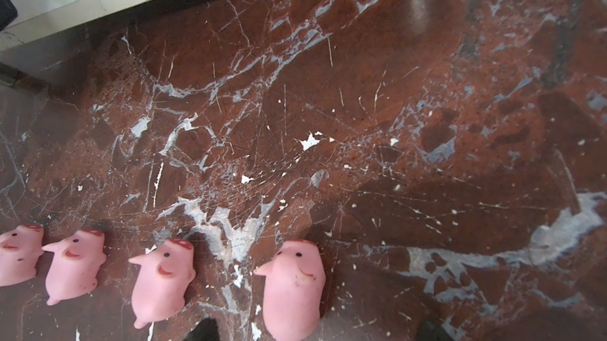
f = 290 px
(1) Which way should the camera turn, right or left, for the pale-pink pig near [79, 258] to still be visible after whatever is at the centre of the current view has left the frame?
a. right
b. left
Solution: b
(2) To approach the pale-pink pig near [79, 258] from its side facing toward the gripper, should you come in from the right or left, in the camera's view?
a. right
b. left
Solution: a
